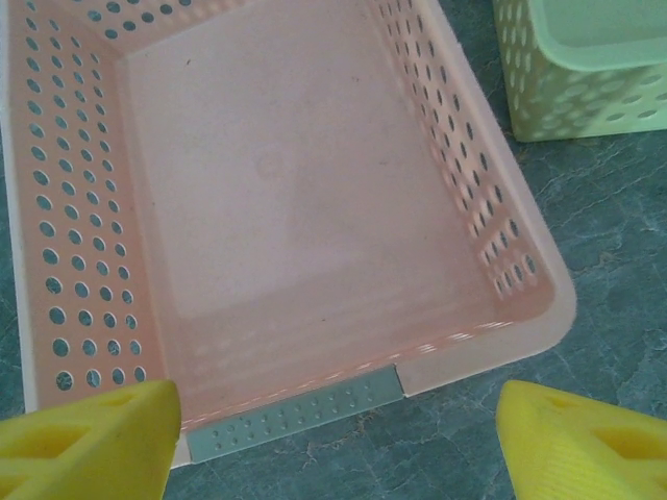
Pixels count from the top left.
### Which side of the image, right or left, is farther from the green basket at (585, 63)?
left

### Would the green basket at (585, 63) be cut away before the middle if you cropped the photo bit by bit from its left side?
no

